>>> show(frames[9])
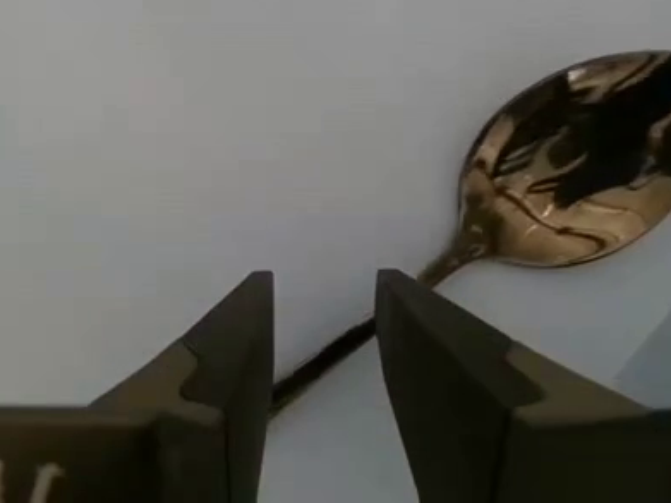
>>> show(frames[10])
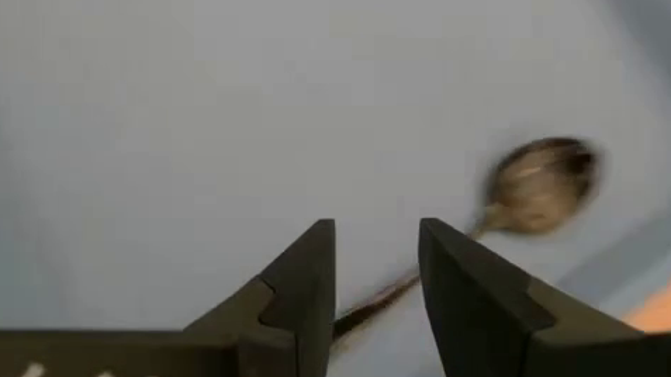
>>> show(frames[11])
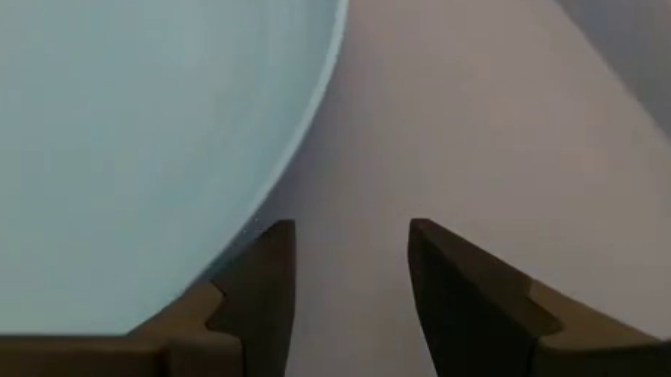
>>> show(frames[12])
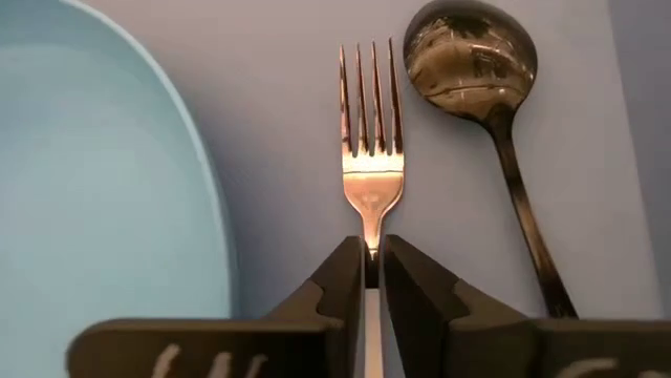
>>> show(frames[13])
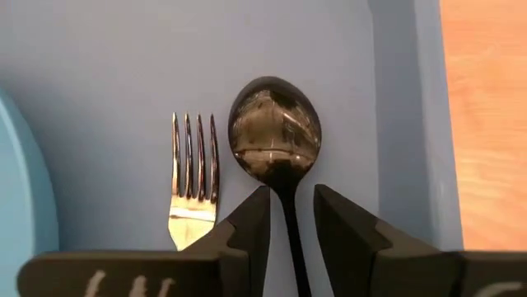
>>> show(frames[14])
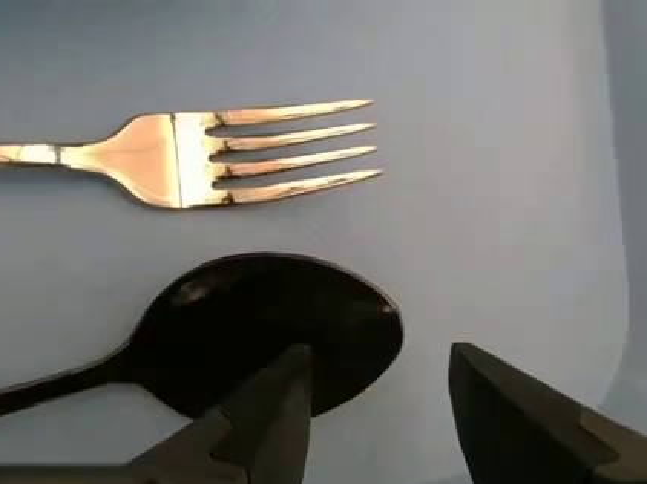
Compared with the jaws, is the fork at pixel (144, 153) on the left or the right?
Left

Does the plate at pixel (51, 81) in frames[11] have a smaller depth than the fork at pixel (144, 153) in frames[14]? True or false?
False

